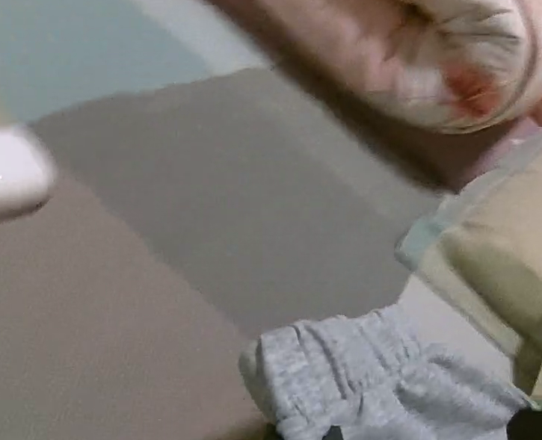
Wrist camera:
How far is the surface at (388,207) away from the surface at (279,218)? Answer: 6.0 inches
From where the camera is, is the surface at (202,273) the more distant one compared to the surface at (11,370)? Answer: yes
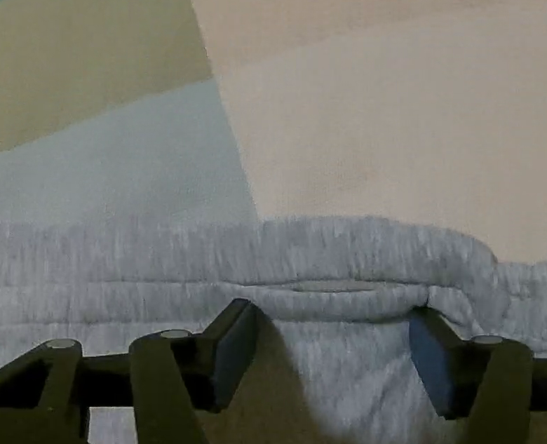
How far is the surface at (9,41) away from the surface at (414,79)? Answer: 8.1 inches
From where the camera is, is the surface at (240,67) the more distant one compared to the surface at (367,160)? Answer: yes
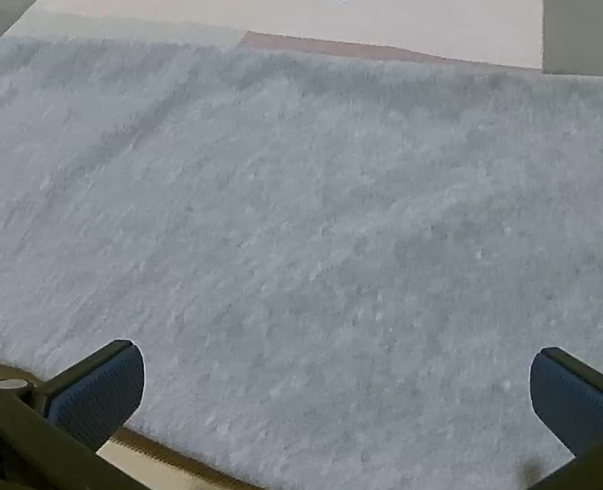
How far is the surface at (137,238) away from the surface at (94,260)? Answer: 0.8 inches
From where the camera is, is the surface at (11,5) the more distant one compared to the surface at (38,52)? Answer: yes
